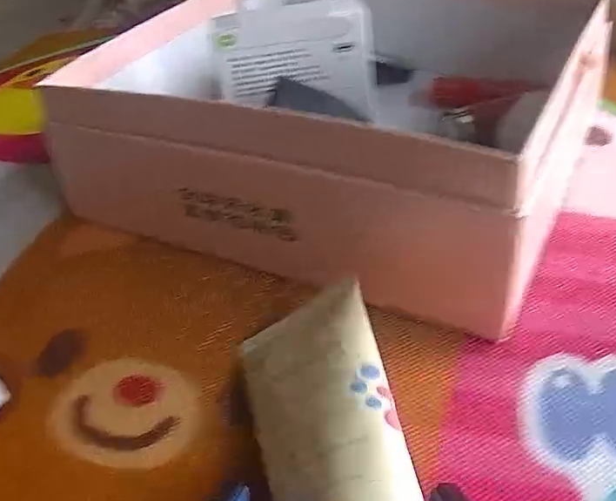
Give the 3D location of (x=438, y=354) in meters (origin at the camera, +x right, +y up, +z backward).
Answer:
(0.041, -0.033, -0.202)

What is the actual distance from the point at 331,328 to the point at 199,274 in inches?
3.20

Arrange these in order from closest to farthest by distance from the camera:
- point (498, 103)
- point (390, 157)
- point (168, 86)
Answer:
point (390, 157) < point (498, 103) < point (168, 86)

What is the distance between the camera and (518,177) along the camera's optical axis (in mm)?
167

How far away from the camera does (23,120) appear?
382 millimetres

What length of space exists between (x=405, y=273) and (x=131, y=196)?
116 mm

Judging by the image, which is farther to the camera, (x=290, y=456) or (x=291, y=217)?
(x=291, y=217)

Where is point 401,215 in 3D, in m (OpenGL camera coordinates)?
(0.028, 0.011, -0.192)

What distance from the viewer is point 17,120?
0.385 meters

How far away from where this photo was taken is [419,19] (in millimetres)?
345

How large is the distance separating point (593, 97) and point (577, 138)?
0.056m

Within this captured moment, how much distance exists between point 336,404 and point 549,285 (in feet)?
0.366

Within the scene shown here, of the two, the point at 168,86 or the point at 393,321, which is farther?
the point at 168,86

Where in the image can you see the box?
(328, 192)

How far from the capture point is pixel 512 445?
17.1 centimetres

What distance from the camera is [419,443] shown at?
0.578 feet

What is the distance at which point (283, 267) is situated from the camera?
232mm

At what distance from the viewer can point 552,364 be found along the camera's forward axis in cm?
19.3
